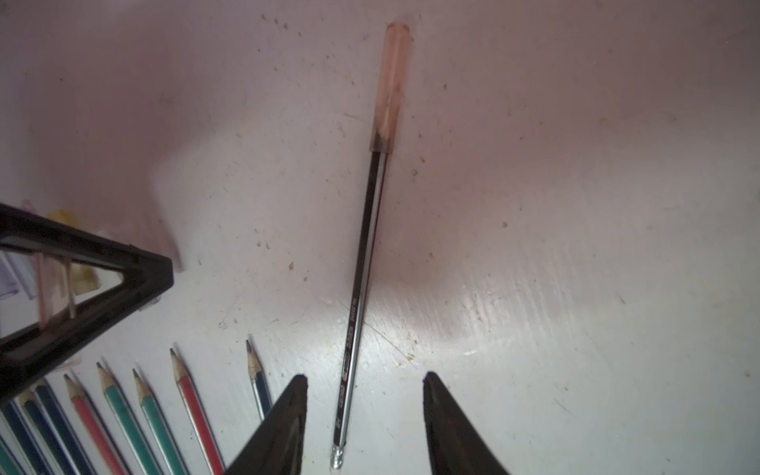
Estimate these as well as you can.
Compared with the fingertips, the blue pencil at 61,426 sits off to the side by 22.0 cm left.
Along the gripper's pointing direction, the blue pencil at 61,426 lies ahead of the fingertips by 4.9 cm.
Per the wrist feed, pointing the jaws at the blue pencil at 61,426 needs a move down.
